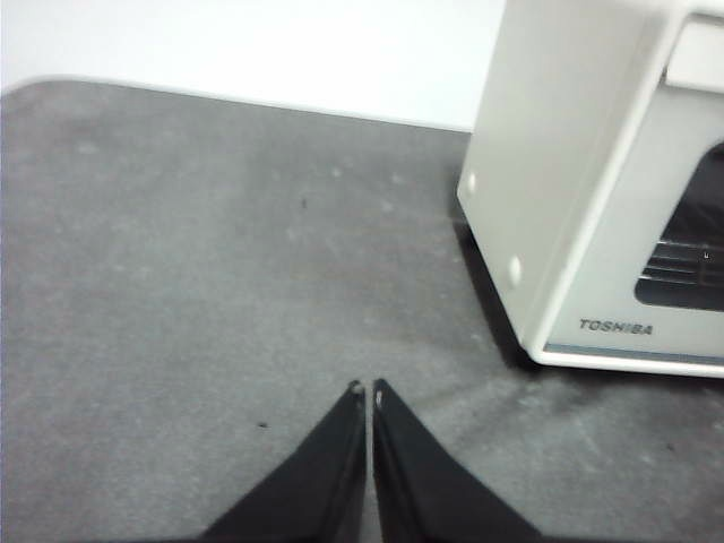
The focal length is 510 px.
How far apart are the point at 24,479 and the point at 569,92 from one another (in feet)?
0.98

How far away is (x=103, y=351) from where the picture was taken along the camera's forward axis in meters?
0.27

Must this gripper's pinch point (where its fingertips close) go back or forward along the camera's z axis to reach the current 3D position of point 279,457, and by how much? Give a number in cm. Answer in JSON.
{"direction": "forward", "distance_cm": 11.3}

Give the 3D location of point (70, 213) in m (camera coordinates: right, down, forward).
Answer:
(-0.221, -0.043, 0.380)

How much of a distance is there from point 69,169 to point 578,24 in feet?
1.32

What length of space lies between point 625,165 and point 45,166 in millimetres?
438

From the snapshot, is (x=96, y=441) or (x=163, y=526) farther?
(x=96, y=441)

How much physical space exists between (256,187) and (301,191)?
0.04 metres

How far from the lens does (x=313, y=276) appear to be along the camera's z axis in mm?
359

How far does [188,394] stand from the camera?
0.26 meters

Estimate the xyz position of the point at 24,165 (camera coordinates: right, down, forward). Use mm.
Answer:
(-288, -89, 429)

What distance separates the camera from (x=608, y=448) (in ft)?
0.89

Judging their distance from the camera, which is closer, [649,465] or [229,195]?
[649,465]

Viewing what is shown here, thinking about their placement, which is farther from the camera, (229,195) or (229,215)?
(229,195)

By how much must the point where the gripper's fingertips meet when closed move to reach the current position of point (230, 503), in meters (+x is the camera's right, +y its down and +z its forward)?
(-0.059, 0.067, 0.091)

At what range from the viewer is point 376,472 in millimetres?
105

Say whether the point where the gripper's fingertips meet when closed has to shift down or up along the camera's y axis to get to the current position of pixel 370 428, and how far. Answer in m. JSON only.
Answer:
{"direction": "down", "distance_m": 0.028}

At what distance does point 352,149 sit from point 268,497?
0.53m

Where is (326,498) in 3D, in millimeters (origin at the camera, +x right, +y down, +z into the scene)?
(-6, 32, 73)

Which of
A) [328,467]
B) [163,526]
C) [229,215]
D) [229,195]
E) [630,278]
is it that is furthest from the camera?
[229,195]

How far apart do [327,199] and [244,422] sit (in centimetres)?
25.6

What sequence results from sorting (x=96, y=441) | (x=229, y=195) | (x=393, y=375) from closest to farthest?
1. (x=96, y=441)
2. (x=393, y=375)
3. (x=229, y=195)

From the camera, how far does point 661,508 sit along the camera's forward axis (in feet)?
0.80

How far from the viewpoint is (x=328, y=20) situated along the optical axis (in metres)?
0.60

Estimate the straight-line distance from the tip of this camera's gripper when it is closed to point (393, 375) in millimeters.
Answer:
170

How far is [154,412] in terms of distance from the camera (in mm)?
246

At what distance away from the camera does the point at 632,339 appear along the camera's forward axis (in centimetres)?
27.6
